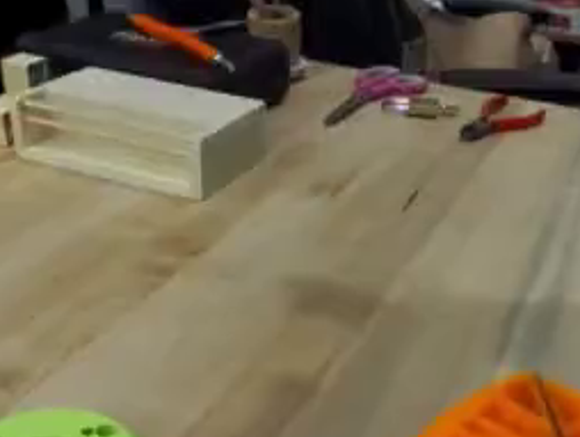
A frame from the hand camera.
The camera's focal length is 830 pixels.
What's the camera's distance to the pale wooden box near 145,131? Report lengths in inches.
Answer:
Roughly 26.4 in.
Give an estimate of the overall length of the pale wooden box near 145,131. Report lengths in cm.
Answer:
Roughly 21.2 cm.
